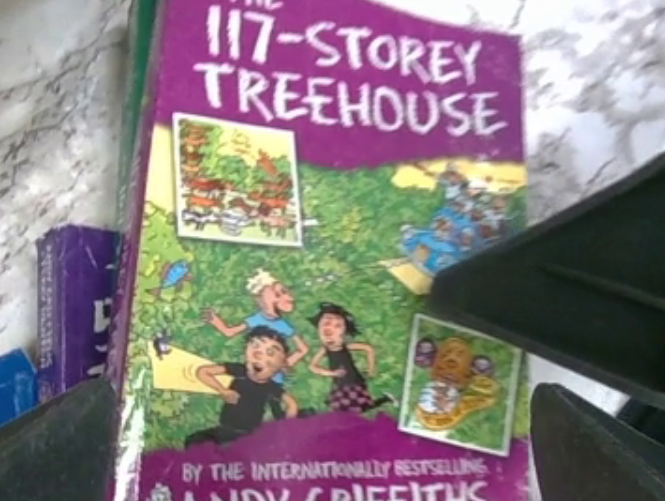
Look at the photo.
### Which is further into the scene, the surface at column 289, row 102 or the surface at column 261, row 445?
surface at column 289, row 102

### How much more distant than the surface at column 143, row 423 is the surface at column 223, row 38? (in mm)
47

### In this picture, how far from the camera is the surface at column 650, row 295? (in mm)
185

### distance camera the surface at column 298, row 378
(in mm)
208

